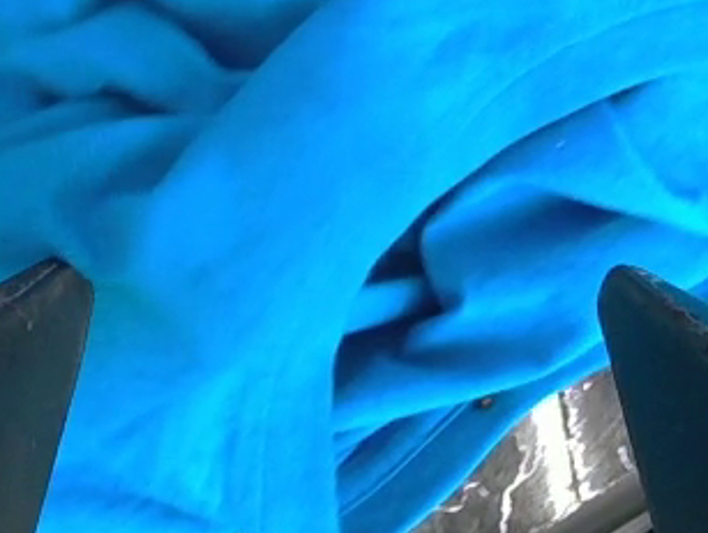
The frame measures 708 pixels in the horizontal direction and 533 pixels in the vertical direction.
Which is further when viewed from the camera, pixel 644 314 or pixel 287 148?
pixel 287 148

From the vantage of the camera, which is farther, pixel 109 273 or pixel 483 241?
pixel 483 241

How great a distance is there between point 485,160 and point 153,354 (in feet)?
0.27

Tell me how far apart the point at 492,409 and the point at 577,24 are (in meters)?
0.10

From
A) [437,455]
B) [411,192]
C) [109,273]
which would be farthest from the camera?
[437,455]

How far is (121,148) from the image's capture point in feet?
0.52

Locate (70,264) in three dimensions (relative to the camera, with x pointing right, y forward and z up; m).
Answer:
(-0.046, 0.147, 0.001)

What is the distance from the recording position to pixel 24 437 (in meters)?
0.13

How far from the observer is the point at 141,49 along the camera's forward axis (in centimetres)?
16.2

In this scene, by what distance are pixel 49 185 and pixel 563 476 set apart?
200mm

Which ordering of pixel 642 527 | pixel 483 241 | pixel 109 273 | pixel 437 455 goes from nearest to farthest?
pixel 109 273, pixel 483 241, pixel 437 455, pixel 642 527

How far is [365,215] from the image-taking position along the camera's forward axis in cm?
18.9

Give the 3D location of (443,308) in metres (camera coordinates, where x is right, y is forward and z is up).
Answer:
(0.022, 0.218, -0.010)

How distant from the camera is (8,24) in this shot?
16.6 centimetres

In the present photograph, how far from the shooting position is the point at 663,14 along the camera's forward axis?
0.19 meters

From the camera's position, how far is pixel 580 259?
0.21 meters

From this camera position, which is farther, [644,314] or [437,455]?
[437,455]

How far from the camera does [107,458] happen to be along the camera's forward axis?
196 mm

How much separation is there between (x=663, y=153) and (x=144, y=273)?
0.12 meters

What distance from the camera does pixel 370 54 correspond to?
0.17 m

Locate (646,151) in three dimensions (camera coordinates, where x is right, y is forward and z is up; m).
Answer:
(0.066, 0.201, 0.026)

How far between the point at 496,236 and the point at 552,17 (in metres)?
0.05

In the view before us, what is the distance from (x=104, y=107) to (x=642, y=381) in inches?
4.10
